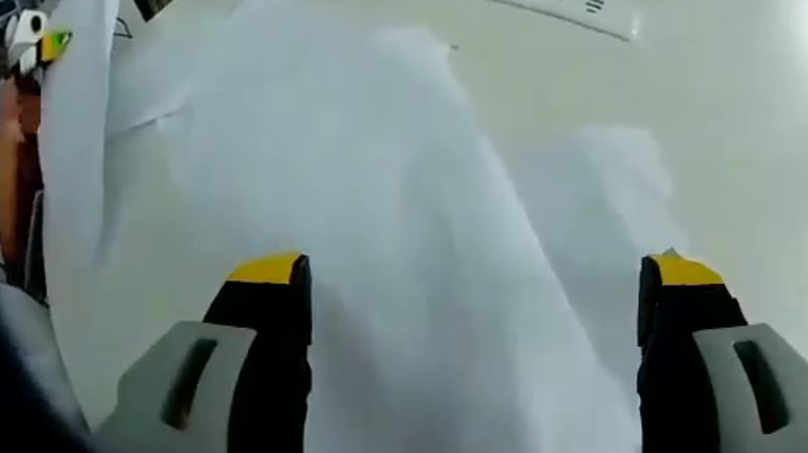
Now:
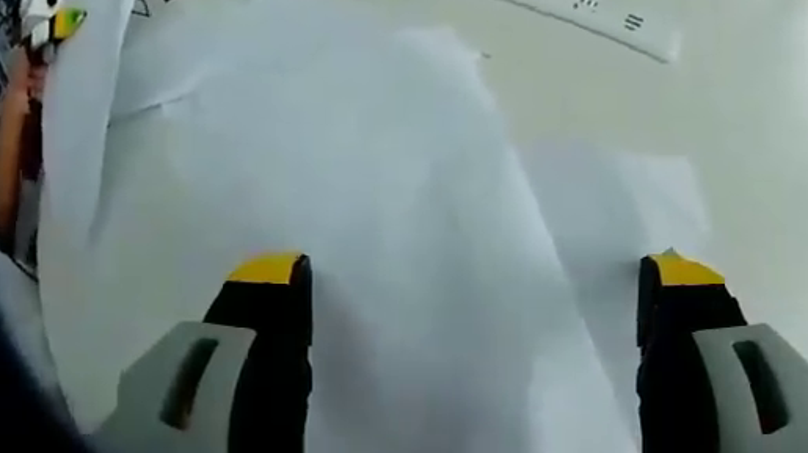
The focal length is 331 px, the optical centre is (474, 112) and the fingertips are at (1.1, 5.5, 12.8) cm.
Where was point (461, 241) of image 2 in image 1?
[448, 236]
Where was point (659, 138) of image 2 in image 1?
[626, 117]
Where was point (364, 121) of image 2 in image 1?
[349, 122]
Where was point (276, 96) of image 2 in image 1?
[264, 104]
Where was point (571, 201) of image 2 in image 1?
[549, 190]
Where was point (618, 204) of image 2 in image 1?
[593, 190]
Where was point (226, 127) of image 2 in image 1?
[219, 139]
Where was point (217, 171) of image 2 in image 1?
[212, 182]
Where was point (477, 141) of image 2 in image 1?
[454, 134]
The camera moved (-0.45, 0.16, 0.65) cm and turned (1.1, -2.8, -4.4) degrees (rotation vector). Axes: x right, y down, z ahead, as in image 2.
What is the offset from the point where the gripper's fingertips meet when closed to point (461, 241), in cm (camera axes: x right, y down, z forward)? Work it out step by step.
In image 1: (448, 236)
Lens distortion: small
Without the rotation = (448, 236) rotated by (-1.1, 2.8, 4.4) degrees = (454, 241)
Disparity in x = 454 − 461 = -7 px, too small to triangulate
Depth ≈ 13.2 cm
Right of the camera ≈ -0.5 cm
Down from the camera ≈ 5.4 cm
From the fingertips = (right, down, depth) − fingertips = (-0.5, 5.4, 13.2) − (1.1, 5.5, 12.8) = (-1.6, -0.1, 0.4) cm
If I closed now, would that point be between the fingertips? yes
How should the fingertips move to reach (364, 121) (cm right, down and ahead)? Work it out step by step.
In image 1: (349, 122)
Lens distortion: small
Without the rotation = (349, 122) rotated by (-1.1, 2.8, 4.4) degrees = (366, 119)
Disparity in x = 366 − 364 = 2 px, too small to triangulate
Depth ≈ 18.0 cm
Right of the camera ≈ -6.2 cm
Down from the camera ≈ 0.5 cm
From the fingertips = (right, down, depth) − fingertips = (-6.2, 0.5, 18.0) − (1.1, 5.5, 12.8) = (-7.3, -5.0, 5.2) cm
If I closed now, would that point be between the fingertips? no
